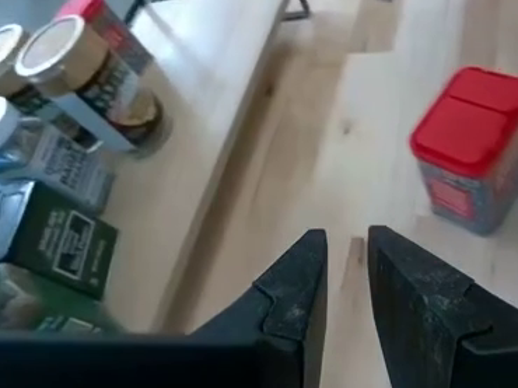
The estimated distance from the tan-lidded jar at (67, 62) to the pale wooden board at (205, 32) is 0.174 metres.
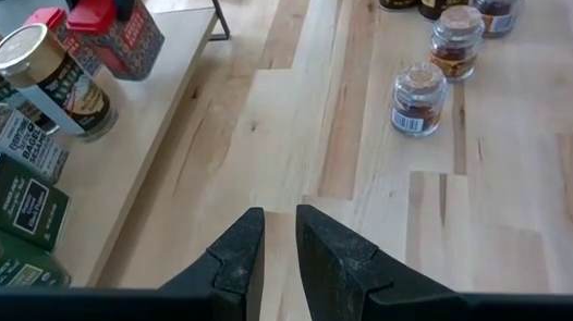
The estimated distance from the pale wooden board at (108, 162) to the tan-lidded jar at (31, 60) is 0.113 metres.
